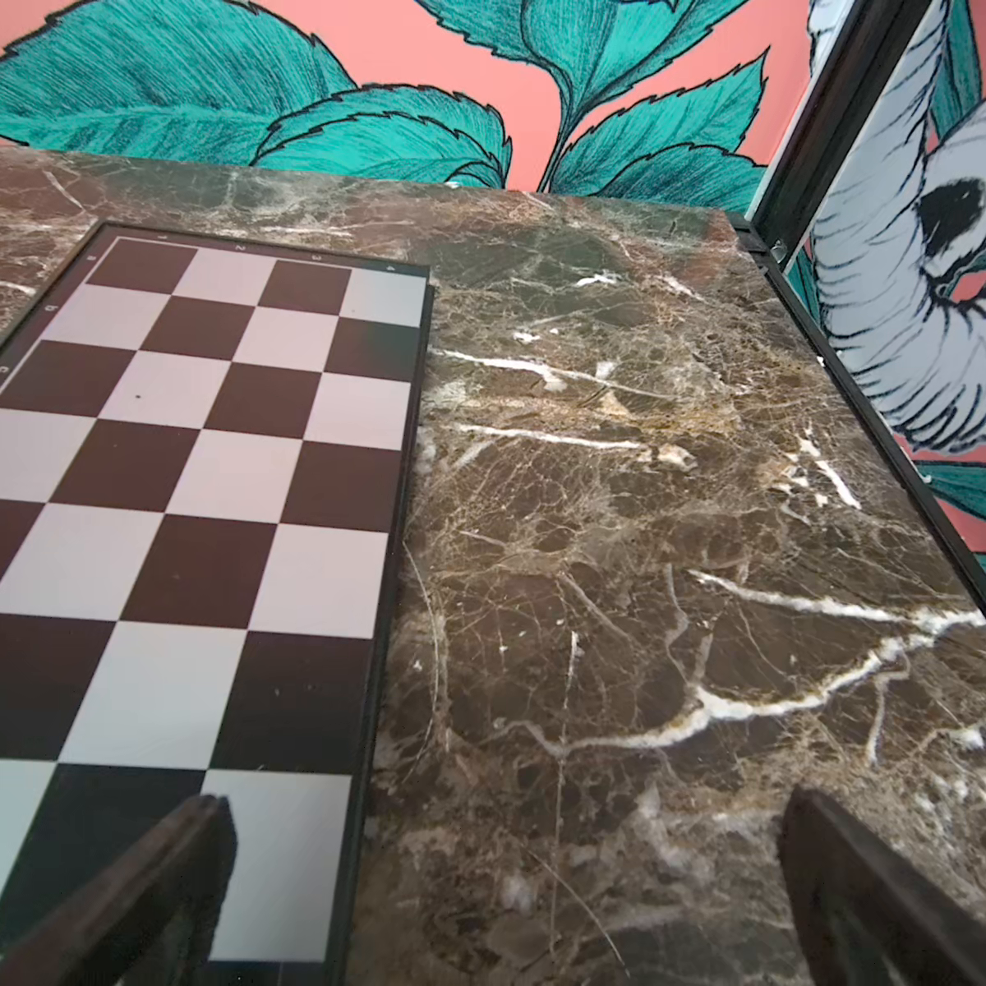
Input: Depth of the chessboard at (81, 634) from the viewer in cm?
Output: 13.7 centimetres
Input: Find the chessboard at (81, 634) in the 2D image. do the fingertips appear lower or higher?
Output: Lower
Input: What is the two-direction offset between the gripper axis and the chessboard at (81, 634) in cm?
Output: Left: 10.4 centimetres, then up: 0.0 centimetres
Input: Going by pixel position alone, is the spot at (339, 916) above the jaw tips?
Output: No
